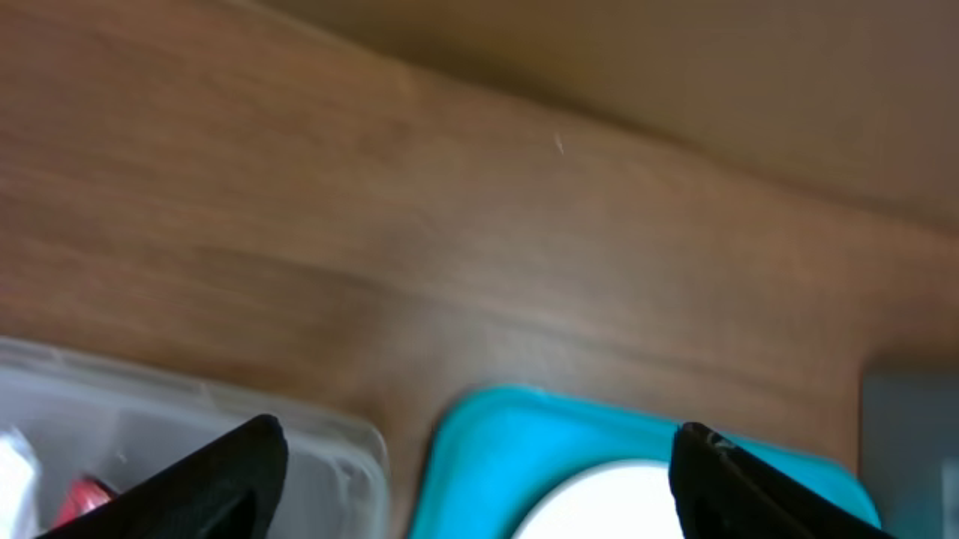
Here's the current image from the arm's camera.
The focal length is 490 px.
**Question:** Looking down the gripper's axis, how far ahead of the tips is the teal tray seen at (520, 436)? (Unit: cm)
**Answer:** 16.4 centimeters

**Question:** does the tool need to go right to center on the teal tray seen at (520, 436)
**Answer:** yes

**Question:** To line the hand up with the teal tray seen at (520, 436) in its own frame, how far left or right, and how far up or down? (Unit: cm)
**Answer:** right: 2.6 centimeters, down: 16.3 centimeters

